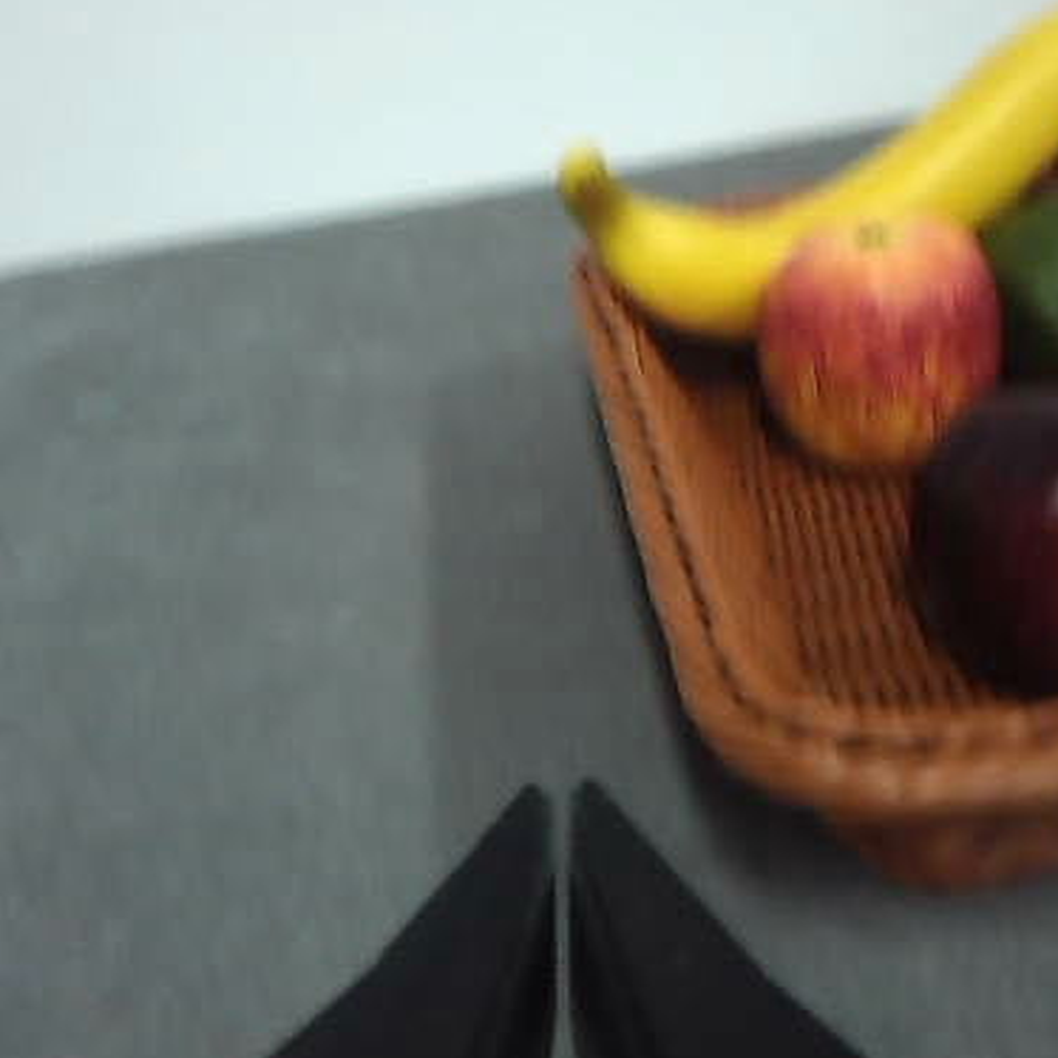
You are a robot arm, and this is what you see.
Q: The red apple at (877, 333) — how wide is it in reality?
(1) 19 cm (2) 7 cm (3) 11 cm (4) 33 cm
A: 2
